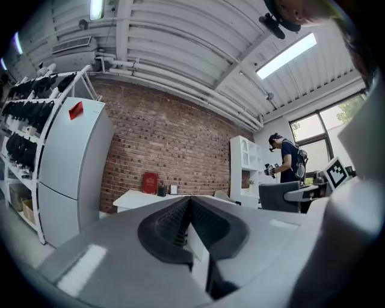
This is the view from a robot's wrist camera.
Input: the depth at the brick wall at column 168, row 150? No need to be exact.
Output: 138 cm.
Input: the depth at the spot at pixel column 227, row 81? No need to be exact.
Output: 142 cm.
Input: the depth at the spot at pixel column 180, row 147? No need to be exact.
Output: 148 cm.
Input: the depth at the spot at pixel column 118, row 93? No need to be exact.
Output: 117 cm.
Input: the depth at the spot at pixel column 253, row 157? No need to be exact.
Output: 186 cm.
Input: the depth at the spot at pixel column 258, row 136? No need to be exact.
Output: 252 cm.
